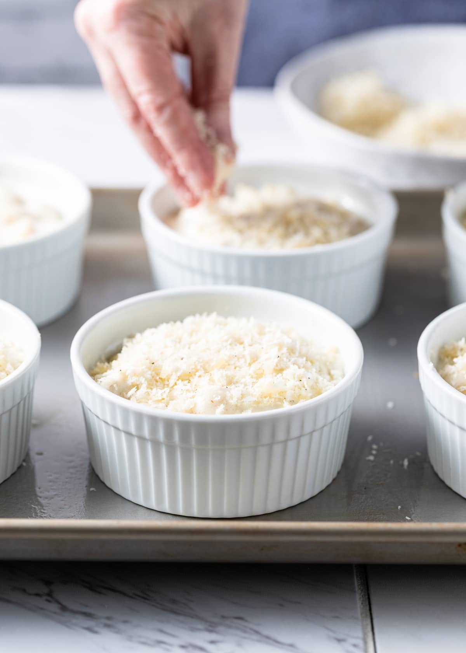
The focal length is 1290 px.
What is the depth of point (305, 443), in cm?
44.4
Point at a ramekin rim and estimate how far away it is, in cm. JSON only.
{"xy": [190, 416], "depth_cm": 42.4}
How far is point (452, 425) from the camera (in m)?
0.450
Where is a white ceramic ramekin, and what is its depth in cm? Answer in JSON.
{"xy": [214, 440], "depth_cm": 42.7}
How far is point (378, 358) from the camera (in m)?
0.560
